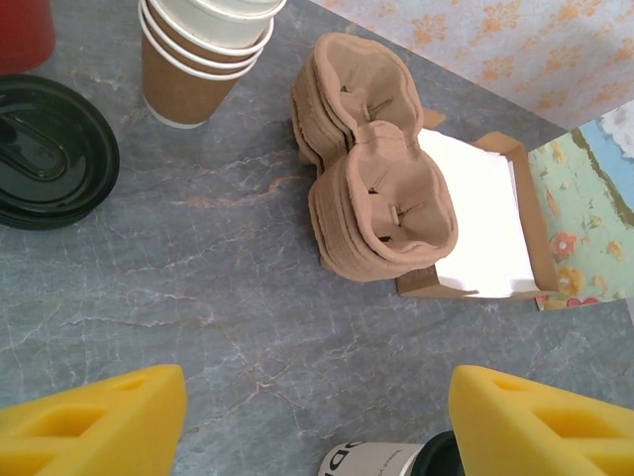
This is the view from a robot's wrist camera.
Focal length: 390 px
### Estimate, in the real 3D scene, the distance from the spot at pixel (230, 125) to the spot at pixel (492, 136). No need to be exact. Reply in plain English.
Somewhere around 345 millimeters.

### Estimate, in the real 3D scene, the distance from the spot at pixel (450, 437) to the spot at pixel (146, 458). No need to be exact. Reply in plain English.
Somewhere around 224 millimeters.

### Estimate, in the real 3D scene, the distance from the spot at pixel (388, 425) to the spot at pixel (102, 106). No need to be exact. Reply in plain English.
Somewhere around 380 millimeters.

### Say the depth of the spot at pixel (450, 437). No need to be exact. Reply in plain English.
Depth: 245 millimeters.

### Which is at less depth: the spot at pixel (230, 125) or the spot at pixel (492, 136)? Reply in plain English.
I'd say the spot at pixel (230, 125).

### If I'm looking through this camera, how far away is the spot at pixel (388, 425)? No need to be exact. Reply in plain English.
I'd estimate 363 millimeters.

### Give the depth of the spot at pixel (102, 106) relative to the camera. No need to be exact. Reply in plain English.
324 millimeters or so.

